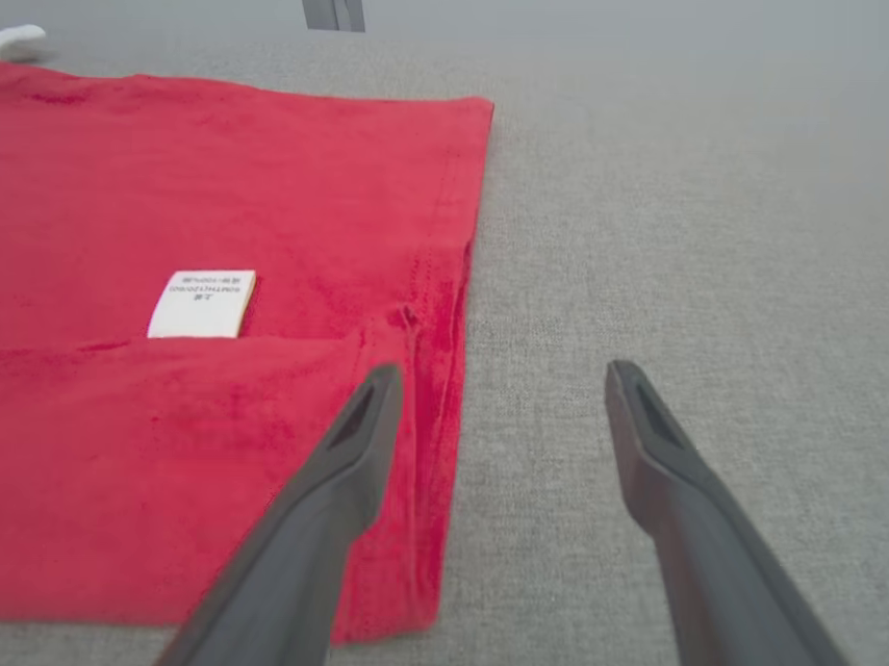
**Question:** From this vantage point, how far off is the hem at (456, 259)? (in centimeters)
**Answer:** 18.3

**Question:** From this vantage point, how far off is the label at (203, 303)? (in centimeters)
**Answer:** 16.1

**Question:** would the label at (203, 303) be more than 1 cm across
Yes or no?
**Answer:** Yes

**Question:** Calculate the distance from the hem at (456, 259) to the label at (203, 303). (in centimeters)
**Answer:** 8.3

